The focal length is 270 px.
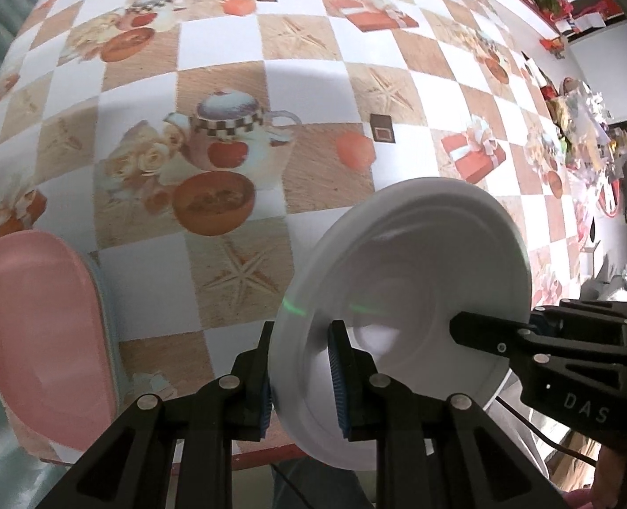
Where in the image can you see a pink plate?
[39,336]

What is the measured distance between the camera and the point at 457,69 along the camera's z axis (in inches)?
8.43

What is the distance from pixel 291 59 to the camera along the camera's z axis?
174 millimetres

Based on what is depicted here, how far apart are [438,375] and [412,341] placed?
0.029 meters

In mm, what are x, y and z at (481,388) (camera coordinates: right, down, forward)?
(101, 79, 124)

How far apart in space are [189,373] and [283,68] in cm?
23.3

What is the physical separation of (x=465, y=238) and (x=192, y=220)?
0.159m

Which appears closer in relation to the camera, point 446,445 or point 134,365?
point 446,445

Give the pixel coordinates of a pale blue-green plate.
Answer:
[105, 309]

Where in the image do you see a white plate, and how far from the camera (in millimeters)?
(402,287), 143 millimeters

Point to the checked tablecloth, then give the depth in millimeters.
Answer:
[230, 71], 160 millimeters

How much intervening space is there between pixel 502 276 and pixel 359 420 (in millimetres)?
117

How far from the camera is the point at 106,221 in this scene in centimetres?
14.3

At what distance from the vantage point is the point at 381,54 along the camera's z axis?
0.192 metres

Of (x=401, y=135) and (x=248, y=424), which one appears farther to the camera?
(x=401, y=135)

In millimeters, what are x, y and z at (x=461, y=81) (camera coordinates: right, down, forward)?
(159, -185, 215)

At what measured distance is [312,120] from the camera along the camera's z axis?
178 millimetres

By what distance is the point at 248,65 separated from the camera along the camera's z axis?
163 mm

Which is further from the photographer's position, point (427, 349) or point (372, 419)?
point (427, 349)

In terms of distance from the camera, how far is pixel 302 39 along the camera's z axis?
0.175m

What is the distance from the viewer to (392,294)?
0.143 meters
